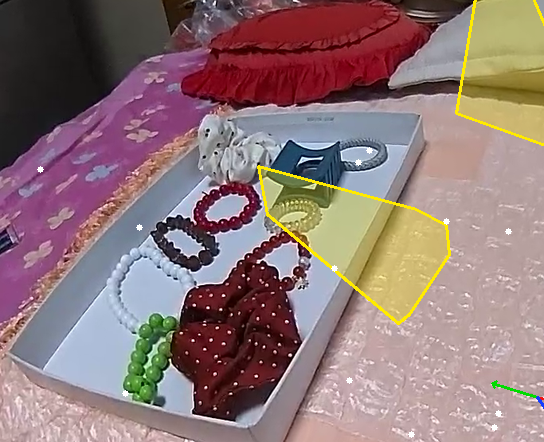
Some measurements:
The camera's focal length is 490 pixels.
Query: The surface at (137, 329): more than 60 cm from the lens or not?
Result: No.
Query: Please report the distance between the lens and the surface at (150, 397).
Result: 26.1 cm.
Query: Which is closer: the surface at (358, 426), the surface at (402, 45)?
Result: The surface at (358, 426).
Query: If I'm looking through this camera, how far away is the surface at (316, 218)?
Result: 36.8 cm.
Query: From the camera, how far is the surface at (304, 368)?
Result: 23.9 cm.
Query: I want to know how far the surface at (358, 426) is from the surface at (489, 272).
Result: 13.8 cm.
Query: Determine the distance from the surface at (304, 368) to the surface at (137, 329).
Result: 13.7 cm.
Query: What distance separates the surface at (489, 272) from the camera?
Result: 29.0 cm.
